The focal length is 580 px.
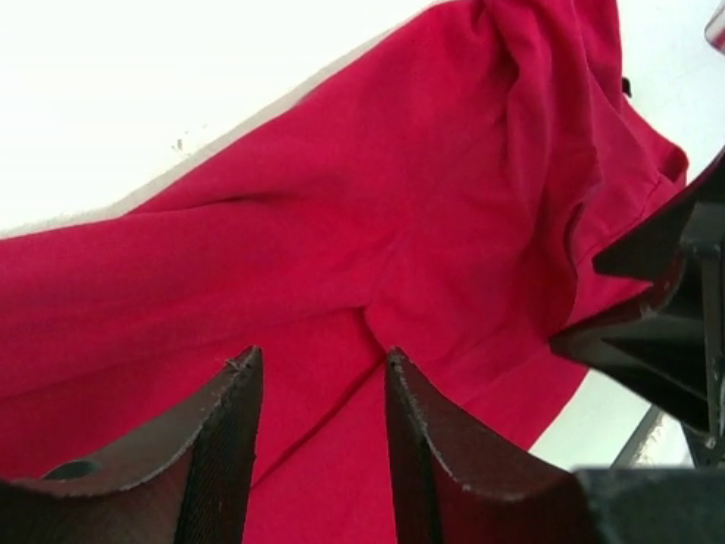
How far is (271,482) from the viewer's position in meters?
0.224

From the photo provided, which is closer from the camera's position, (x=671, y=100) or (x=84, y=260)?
(x=84, y=260)

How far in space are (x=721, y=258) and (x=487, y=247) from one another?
115 mm

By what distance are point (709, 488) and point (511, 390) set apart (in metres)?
0.282

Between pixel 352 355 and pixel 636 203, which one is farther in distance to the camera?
pixel 636 203

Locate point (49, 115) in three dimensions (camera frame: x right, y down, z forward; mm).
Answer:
(-99, -50, 180)

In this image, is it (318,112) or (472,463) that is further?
(318,112)

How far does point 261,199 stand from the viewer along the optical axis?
0.686 feet

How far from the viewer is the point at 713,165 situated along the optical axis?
0.236 m

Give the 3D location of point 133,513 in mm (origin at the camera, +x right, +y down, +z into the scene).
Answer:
(-23, 25, 57)

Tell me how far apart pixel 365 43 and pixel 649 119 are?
239mm

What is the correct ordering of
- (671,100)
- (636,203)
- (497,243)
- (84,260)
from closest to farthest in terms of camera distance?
(84,260) → (497,243) → (636,203) → (671,100)

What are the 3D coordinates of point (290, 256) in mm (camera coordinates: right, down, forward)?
(-27, -6, 217)

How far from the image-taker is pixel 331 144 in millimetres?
221

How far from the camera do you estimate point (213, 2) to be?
21.1 cm

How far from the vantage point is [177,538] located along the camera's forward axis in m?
0.071

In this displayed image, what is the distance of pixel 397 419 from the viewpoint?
0.119 metres

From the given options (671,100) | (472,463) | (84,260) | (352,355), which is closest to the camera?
(472,463)

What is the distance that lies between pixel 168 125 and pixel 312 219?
0.202 feet

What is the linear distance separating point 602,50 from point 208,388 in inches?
12.14

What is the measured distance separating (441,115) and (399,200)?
4.7 centimetres

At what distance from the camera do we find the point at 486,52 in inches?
10.70

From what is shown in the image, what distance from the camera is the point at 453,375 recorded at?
0.274 meters
